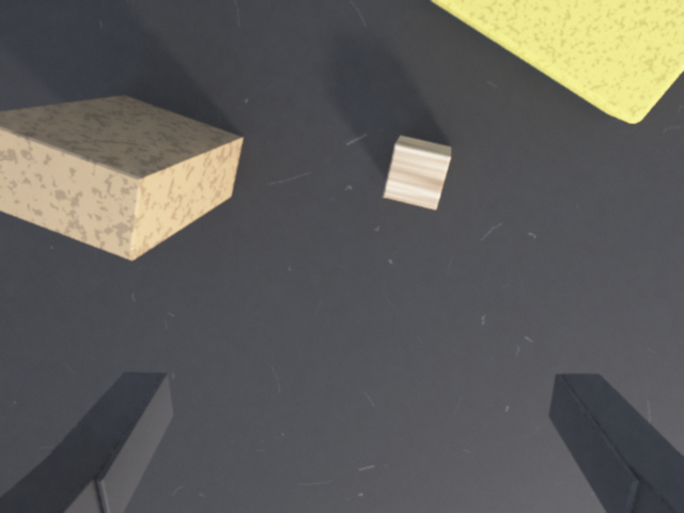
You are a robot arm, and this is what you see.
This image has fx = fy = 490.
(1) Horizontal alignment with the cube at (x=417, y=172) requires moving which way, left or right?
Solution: right
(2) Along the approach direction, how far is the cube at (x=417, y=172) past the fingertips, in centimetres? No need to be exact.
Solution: 14
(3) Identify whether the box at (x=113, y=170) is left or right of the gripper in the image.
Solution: left
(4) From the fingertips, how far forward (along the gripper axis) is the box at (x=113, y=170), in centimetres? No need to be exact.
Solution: 9
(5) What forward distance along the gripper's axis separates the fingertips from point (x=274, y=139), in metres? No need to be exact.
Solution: 0.18
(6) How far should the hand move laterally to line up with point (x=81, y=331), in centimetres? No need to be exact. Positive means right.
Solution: -18
